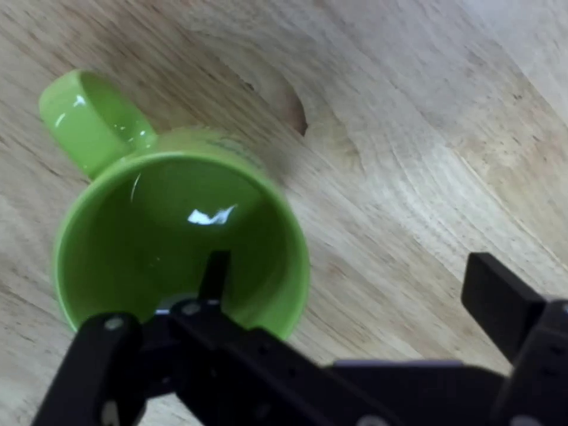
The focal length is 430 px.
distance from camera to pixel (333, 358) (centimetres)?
27.4 centimetres
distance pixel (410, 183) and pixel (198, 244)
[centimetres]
12.3 centimetres
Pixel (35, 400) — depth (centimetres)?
25.8 centimetres
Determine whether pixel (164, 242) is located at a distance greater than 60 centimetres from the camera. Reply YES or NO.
NO
